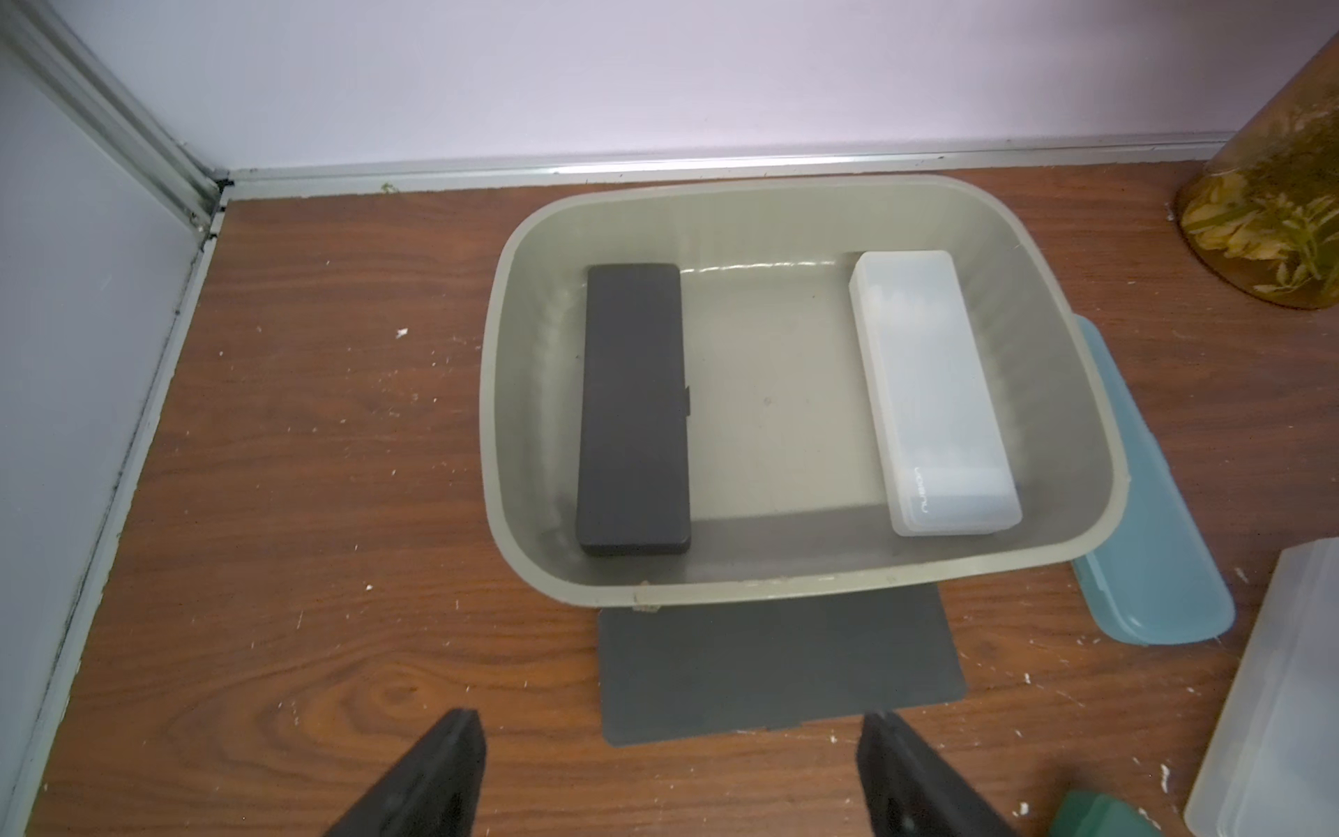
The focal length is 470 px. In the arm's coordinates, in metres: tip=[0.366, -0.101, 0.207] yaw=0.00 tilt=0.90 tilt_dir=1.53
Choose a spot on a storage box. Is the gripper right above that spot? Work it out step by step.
Storage box: at (792, 530)
Spot straight below the gripper: (655, 682)
Error right in the image ≈ 0.088 m
Error up in the image ≈ 0.081 m
Image right, in the arm's axes = (cos(yaw), sin(yaw)) = (cos(0.00), sin(0.00)) = (1.000, 0.000)
Image up, in the arm's axes = (-sin(yaw), cos(yaw)) = (0.000, 1.000)
Move = error right · image right + error up · image up = 0.088 · (1.000, 0.000) + 0.081 · (0.000, 1.000) = (0.088, 0.081) m
Goal = tip + move = (0.366, -0.101) + (0.088, 0.081) = (0.454, -0.020) m
Length of the move = √(0.088² + 0.081²) = 0.120 m
Lined up (within 0.02 m)? 0.120 ≥ 0.02, so no
